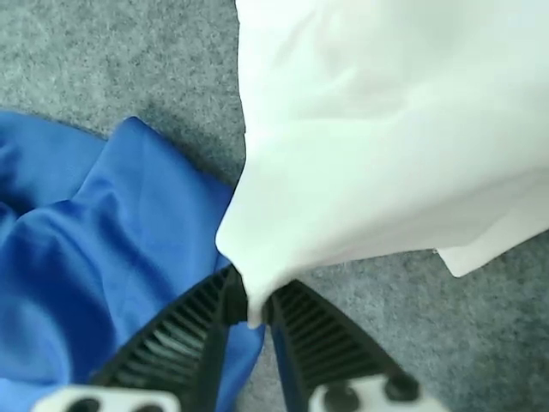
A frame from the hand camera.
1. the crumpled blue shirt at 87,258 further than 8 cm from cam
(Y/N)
Y
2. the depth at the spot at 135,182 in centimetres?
roughly 17.5 cm
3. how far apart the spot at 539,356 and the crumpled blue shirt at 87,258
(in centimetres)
roughly 21.8 cm
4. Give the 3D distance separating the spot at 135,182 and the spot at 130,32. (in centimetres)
roughly 7.4 cm
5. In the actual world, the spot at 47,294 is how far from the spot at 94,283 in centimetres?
roughly 1.9 cm
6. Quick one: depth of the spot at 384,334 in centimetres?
roughly 19.4 cm
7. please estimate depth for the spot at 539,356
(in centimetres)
roughly 18.4 cm
